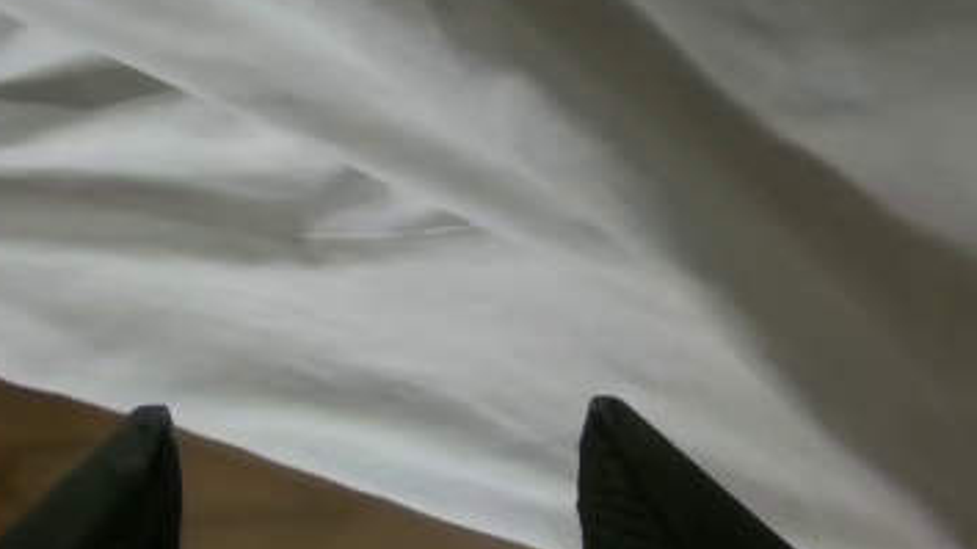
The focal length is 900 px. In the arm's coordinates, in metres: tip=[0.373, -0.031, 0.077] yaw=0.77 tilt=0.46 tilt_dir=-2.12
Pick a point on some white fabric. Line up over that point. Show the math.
White fabric: pixel (525, 34)
Where the gripper would land: (585, 109)
Error right in the picture: about -0.012 m
Error up in the picture: about 0.013 m
Picture right, in the arm's axes = (cos(yaw), sin(yaw)) = (cos(0.77), sin(0.77)) = (0.718, 0.696)
Picture up, in the arm's axes = (-sin(yaw), cos(yaw)) = (-0.696, 0.718)
Move = error right * picture right + error up * picture up = -0.012 * (0.718, 0.696) + 0.013 * (-0.696, 0.718) = (-0.018, 0.001) m
Goal = tip + move = (0.373, -0.031) + (-0.018, 0.001) = (0.355, -0.030) m
Distance to move = sqrt((-0.018)^2 + 0.001^2) = 0.018 m
Already lined up (within 0.02 m)? 0.018 < 0.02, so yes
